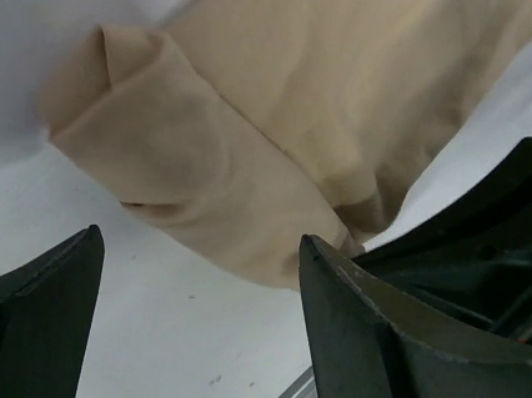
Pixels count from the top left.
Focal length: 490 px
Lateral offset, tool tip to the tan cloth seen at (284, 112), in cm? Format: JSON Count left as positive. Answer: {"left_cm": -3.5}
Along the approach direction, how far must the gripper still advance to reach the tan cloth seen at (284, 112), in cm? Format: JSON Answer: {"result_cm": 9.0}
